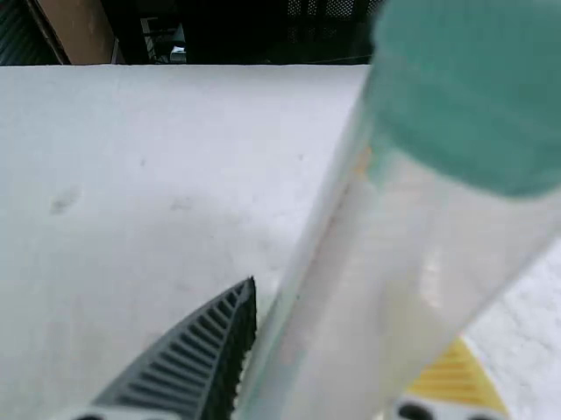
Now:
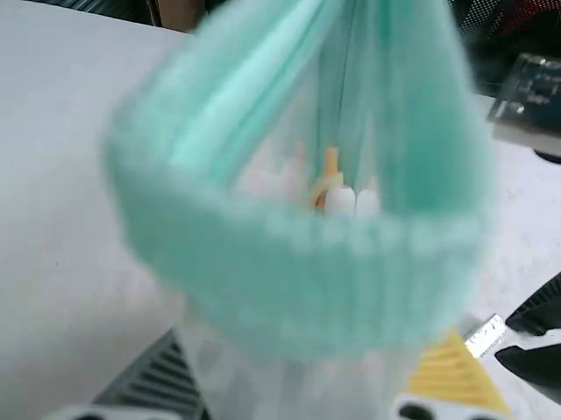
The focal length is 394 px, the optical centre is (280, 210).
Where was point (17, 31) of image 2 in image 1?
out of view
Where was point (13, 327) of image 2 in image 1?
out of view
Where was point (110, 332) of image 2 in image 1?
[56, 387]
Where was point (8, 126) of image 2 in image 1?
out of view
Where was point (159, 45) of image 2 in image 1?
[57, 84]
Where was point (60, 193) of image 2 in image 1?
out of view
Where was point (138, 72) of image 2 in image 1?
[39, 116]
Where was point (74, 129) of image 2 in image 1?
out of view
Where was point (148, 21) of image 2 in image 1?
[55, 61]
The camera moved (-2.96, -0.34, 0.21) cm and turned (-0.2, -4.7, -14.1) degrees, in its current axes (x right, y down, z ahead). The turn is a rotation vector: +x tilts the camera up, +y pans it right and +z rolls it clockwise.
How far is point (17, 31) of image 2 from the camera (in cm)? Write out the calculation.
Match in image 1: out of view, so can't triangulate
Estimated depth ~ 41.8 cm
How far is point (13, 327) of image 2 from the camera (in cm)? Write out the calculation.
Match in image 1: out of view, so can't triangulate
Estimated depth ~ 23.4 cm
